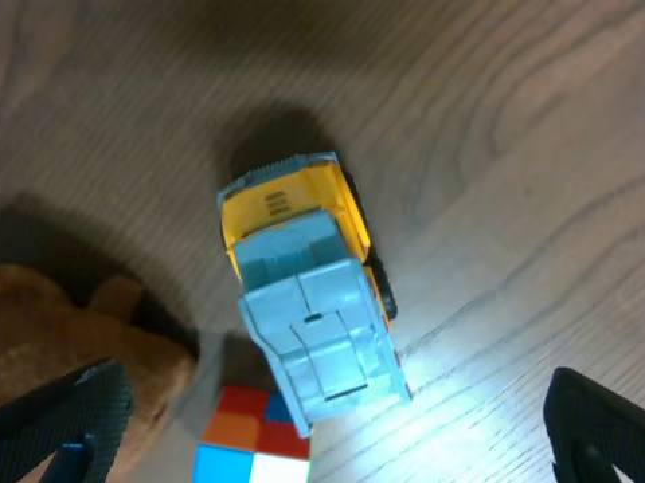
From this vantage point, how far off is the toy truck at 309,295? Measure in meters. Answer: 0.151m.
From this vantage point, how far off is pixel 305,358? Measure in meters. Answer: 0.160m.
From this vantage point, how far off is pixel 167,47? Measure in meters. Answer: 0.203m.
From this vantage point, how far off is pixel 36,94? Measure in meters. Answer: 0.207m.
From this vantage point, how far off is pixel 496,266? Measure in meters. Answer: 0.222m.
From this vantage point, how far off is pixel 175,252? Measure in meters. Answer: 0.222m.
